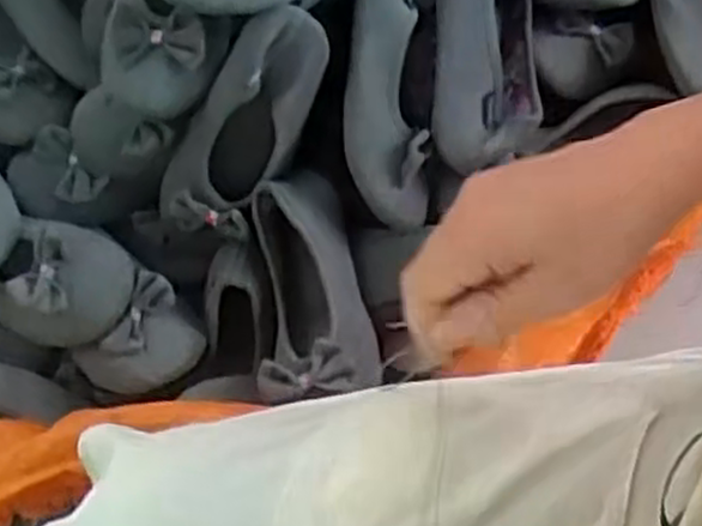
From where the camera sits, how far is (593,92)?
78.9cm

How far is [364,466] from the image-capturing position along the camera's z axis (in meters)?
0.424

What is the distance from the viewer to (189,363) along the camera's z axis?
0.775m

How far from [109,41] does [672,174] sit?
0.538 m

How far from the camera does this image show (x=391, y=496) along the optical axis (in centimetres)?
41.1

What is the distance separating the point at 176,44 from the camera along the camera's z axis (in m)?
0.742

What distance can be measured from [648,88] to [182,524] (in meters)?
0.567

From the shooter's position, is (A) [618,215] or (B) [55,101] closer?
(A) [618,215]

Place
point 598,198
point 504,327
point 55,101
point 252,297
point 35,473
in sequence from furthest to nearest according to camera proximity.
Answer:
1. point 55,101
2. point 252,297
3. point 35,473
4. point 504,327
5. point 598,198

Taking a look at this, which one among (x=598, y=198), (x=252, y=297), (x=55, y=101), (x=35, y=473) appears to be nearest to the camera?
(x=598, y=198)

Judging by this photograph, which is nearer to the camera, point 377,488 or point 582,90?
point 377,488

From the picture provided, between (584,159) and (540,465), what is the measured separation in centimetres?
14.4

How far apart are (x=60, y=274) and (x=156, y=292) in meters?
0.080

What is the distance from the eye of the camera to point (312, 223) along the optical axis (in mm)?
737

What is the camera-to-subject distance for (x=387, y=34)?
0.770 m

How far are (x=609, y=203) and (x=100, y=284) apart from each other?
0.531 m

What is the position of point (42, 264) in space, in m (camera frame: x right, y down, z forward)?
(-0.257, 0.000, 0.777)

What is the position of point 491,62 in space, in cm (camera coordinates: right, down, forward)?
(11.8, -16.7, 73.5)

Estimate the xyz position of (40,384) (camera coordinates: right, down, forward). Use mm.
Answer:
(-264, 102, 800)

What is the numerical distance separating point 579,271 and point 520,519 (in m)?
0.122

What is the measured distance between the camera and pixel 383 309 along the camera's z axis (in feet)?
2.508

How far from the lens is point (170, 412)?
659 millimetres
